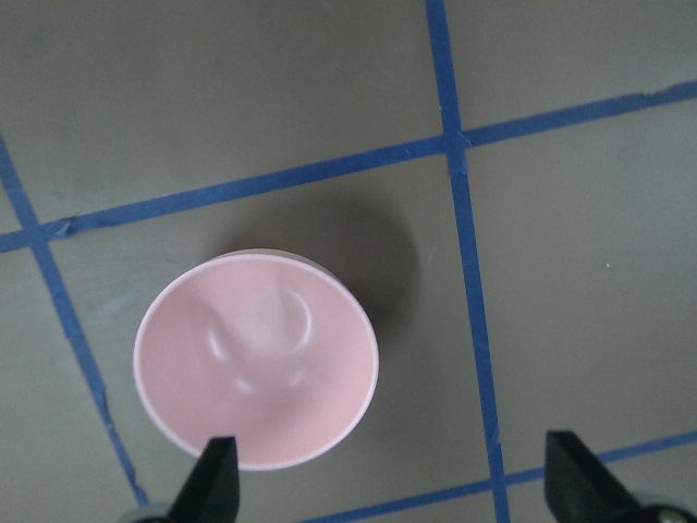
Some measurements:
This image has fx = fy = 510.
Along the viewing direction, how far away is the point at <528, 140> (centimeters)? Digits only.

27.4

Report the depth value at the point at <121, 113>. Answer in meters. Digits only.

0.257

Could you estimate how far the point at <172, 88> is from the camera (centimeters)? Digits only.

25.5

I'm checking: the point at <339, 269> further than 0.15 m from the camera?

yep

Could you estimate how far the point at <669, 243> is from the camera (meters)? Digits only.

0.299

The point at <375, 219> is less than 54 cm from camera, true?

yep

